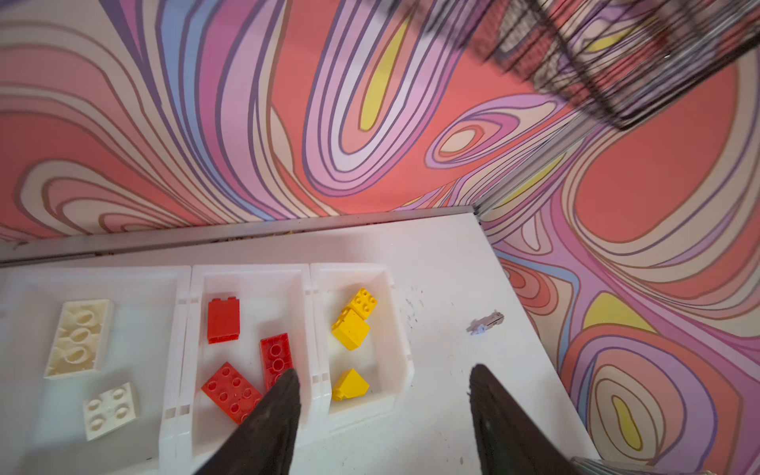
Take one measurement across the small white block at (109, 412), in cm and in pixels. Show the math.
Physical span ≈ 3.3 cm
Edges: (101, 393), (116, 428)
Apparent span = √((116 - 101)² + (428 - 393)²) = 38 px
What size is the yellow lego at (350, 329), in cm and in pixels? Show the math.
Physical span ≈ 4.5 cm
Edges: (339, 317), (362, 341)
Apparent span = √((362 - 339)² + (341 - 317)²) = 33 px
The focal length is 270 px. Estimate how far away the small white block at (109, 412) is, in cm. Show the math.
Depth = focal length × physical span / apparent span = 270 × 3.3 / 38 = 23.4 cm
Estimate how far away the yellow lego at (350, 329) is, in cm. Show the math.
Depth = focal length × physical span / apparent span = 270 × 4.5 / 33 = 36.8 cm
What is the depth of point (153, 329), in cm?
29.7
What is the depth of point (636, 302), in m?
0.501
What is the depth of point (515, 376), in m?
0.508
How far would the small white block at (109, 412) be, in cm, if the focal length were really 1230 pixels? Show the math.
Depth = focal length × physical span / apparent span = 1230 × 3.3 / 38 = 106.8 cm
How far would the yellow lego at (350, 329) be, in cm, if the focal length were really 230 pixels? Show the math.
Depth = focal length × physical span / apparent span = 230 × 4.5 / 33 = 31.4 cm
